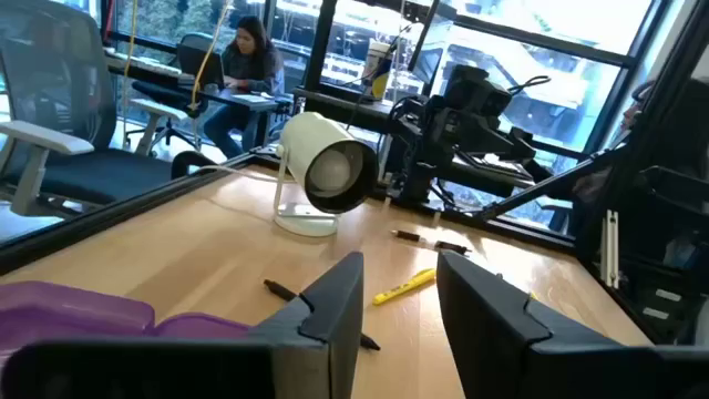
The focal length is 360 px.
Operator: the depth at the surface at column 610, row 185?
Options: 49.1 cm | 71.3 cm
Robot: 71.3 cm
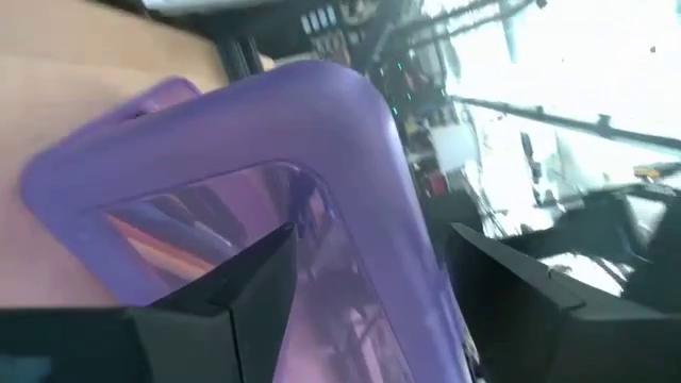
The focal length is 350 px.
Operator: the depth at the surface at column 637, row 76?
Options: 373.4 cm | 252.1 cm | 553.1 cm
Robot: 252.1 cm
